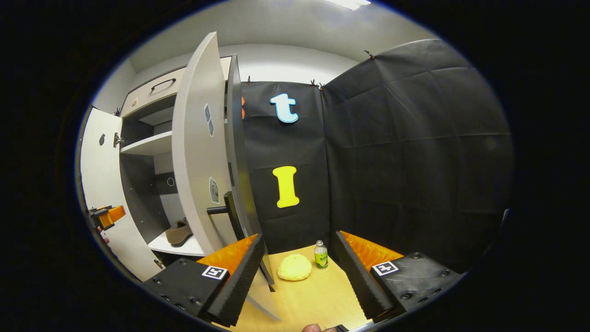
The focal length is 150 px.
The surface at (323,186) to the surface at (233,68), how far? Best guess: 110.7 cm.
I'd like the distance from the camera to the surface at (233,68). The surface at (233,68) sits about 34.0 cm away.
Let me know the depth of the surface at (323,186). I'd estimate 120.9 cm.
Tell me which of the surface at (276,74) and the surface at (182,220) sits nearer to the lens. The surface at (182,220) is closer.
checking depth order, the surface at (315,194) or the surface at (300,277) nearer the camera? It's the surface at (300,277).
